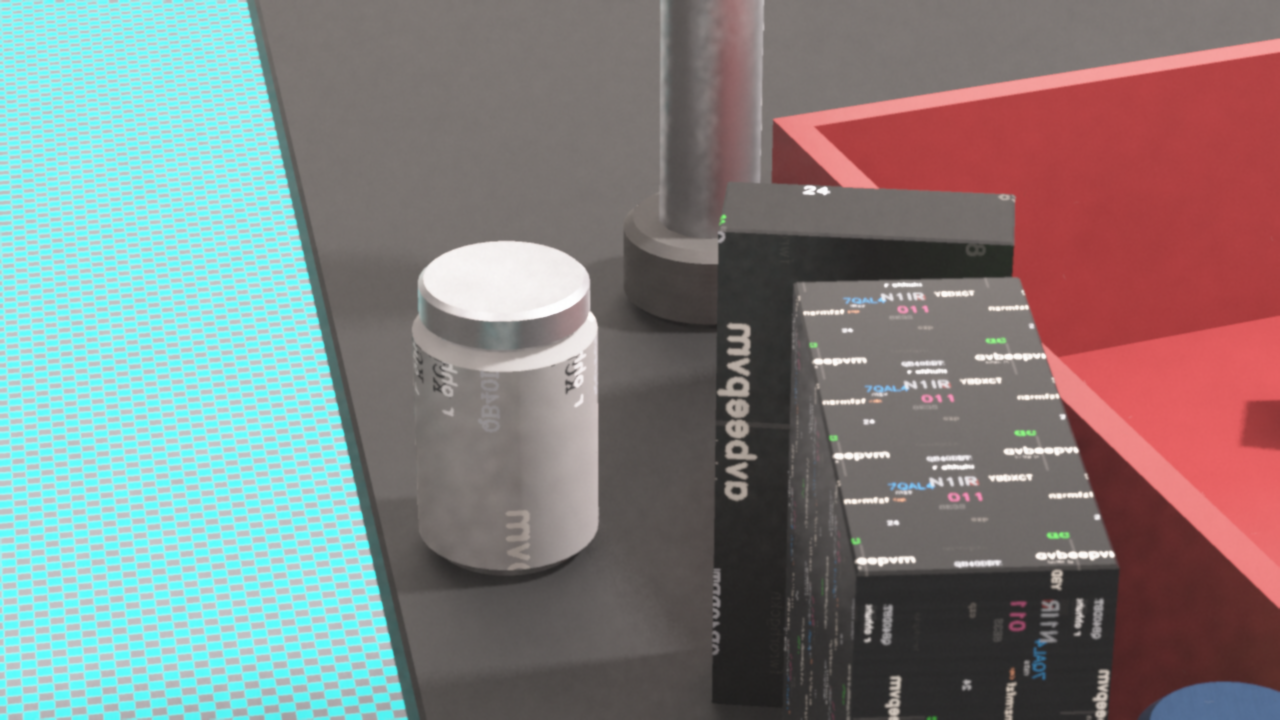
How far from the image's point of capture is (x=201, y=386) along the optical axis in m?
3.08

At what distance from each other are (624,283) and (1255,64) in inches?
10.57

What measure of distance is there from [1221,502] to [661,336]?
24.5 cm

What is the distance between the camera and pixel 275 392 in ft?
10.09

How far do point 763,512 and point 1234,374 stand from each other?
30.8cm

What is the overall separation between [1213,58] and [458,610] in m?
0.37

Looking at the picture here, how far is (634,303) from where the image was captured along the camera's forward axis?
1379 mm

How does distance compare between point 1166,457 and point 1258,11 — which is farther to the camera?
point 1258,11

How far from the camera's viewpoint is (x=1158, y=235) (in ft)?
4.37

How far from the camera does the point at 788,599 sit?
3.183 feet

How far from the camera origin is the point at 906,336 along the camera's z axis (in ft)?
2.96

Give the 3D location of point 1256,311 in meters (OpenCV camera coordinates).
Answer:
(0.248, -0.020, 1.368)

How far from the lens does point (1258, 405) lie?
4.288ft

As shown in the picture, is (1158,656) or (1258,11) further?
(1258,11)

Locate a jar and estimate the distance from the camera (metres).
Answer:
[506, 407], 1.163 metres

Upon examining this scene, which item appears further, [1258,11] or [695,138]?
[1258,11]

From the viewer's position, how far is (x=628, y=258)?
54.17 inches

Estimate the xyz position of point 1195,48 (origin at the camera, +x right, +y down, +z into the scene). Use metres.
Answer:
(0.266, -0.149, 1.627)
